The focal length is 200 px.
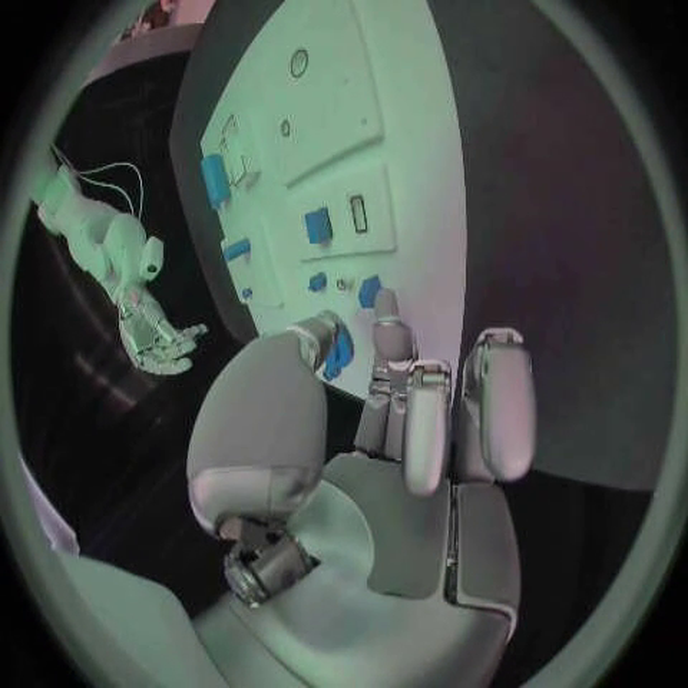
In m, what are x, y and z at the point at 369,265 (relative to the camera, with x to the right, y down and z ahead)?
(0.020, -0.055, 0.164)

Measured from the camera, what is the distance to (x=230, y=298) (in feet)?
1.262

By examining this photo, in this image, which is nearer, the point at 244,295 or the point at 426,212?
the point at 426,212

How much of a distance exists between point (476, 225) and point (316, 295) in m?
0.167

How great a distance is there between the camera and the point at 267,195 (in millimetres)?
189

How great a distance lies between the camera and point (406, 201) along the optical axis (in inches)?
4.85

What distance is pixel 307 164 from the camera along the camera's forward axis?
5.54 inches

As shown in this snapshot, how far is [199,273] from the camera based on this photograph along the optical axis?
0.435 m

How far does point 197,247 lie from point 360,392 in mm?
508

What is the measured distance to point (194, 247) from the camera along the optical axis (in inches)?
16.41

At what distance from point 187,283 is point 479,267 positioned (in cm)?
61.2

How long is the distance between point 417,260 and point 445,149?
69 mm

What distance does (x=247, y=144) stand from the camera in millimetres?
158

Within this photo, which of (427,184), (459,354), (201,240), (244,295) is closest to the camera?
(427,184)

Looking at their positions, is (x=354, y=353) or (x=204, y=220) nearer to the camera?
(x=354, y=353)

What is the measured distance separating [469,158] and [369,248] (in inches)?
3.66

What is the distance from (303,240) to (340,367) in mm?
119

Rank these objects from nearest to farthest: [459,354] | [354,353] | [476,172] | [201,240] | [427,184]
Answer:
[476,172]
[427,184]
[459,354]
[354,353]
[201,240]

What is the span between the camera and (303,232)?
0.182 metres

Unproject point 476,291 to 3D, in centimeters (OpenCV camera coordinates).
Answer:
(9.9, -3.2, 12.5)

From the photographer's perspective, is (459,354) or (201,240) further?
(201,240)

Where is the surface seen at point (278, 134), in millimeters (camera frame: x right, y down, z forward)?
(-64, -161, 137)

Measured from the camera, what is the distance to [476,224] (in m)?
0.105
